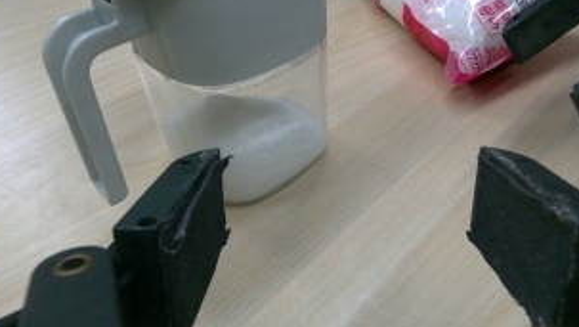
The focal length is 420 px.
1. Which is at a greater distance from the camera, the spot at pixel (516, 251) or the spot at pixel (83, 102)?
the spot at pixel (83, 102)
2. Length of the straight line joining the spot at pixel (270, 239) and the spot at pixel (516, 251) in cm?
approx. 11.7 cm
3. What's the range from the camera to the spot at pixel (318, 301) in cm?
approx. 16.0 cm
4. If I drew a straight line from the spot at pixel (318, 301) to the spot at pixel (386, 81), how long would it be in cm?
approx. 16.0 cm
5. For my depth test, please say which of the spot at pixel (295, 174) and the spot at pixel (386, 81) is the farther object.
the spot at pixel (386, 81)
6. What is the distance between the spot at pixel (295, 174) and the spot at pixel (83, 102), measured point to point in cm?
approx. 9.6 cm
